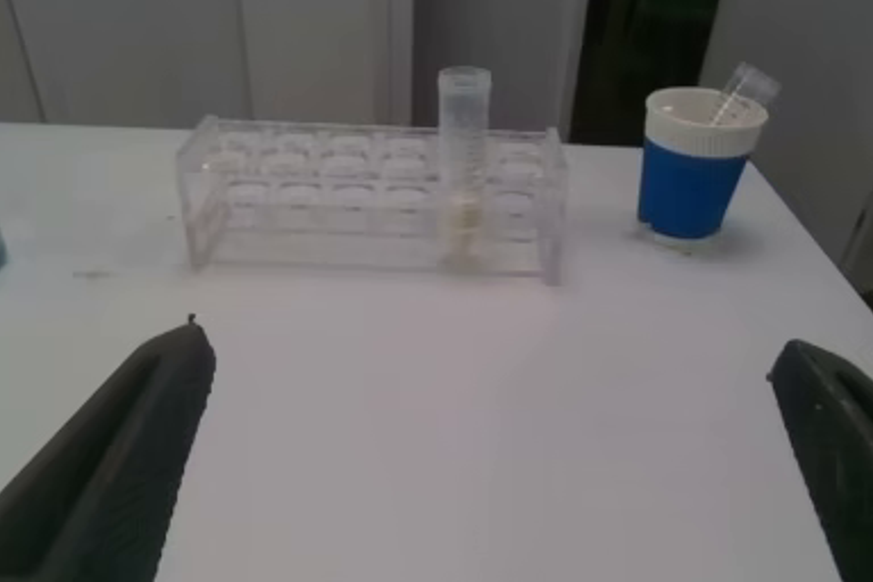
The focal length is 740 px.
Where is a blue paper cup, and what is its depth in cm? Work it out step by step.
Location: (696, 153)
Endpoints: (696, 237), (708, 90)
Apparent size = sqrt((708 - 696)^2 + (237 - 90)^2) = 147 px
Physical size ≈ 10.1 cm
Depth = focal length * physical size / apparent size = 740 * 10.1 / 147 = 50.8 cm
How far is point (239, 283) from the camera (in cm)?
46.9
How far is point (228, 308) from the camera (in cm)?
44.8
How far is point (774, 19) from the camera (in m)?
1.377
